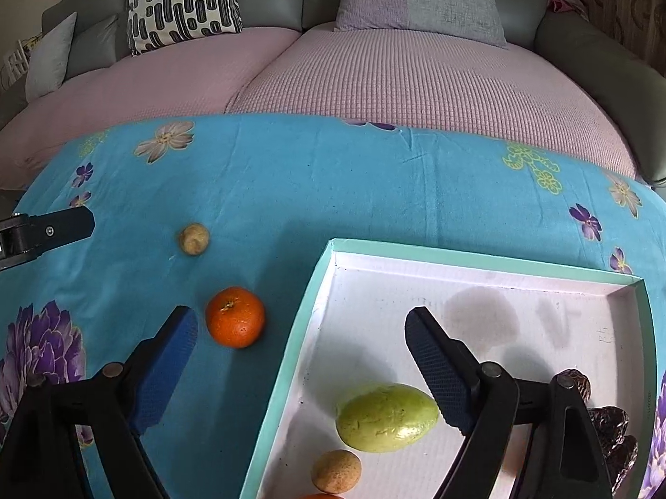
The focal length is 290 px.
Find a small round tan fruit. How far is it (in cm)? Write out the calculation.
Location: (194, 238)
Endpoints: (182, 251), (206, 227)
Apparent size = sqrt((206 - 182)**2 + (251 - 227)**2) = 34 px
Real size ~ 2.7 cm
Distance = focal length * real size / apparent size = 290 * 2.7 / 34 = 23.0 cm
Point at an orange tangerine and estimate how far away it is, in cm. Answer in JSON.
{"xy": [235, 317], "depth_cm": 16.4}
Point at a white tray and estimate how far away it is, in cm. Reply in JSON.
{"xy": [324, 285], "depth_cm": 18.5}
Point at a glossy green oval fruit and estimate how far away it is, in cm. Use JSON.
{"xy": [386, 417], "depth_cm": 11.0}
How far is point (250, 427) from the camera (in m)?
0.145
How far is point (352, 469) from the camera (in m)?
0.108
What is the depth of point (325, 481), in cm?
10.5
